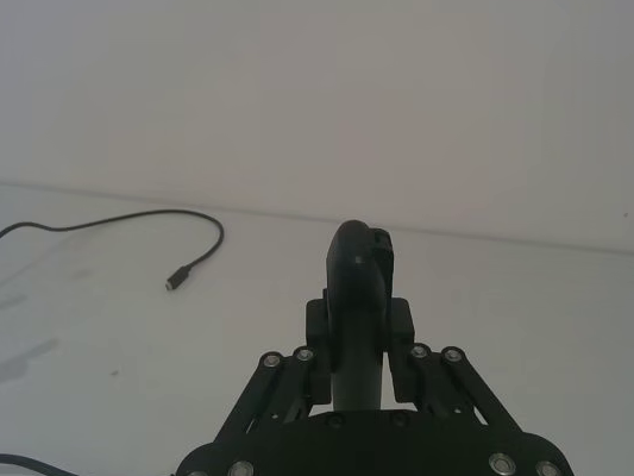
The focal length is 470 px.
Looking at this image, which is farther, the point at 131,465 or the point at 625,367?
the point at 625,367

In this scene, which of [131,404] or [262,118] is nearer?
[131,404]

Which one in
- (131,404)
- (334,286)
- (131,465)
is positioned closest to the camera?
(334,286)

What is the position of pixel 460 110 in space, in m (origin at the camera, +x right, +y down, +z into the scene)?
(0.168, -0.149, 0.533)

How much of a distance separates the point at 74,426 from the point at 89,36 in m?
0.472

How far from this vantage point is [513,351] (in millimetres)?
408

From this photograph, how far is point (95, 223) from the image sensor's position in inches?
23.80

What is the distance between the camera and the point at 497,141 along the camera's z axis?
1.774 feet

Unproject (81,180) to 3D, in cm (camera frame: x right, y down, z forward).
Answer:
(-35.1, -8.7, 70.8)

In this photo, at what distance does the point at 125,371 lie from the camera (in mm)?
388

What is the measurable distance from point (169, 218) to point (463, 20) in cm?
42.6

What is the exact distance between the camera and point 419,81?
20.74 inches

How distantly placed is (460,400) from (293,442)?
0.167 feet

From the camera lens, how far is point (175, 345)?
41.3cm

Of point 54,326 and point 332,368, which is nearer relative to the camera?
point 332,368

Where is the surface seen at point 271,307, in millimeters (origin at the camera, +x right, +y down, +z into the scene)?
(-43, 67, 459)

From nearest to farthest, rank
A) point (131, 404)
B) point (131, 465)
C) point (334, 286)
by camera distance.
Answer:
point (334, 286) → point (131, 465) → point (131, 404)

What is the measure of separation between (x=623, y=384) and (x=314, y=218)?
0.405 meters

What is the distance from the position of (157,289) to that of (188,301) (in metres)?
0.042

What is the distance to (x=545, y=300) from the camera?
1.551ft

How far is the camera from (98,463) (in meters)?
0.318

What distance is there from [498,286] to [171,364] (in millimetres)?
333

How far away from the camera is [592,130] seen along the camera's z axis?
20.08 inches
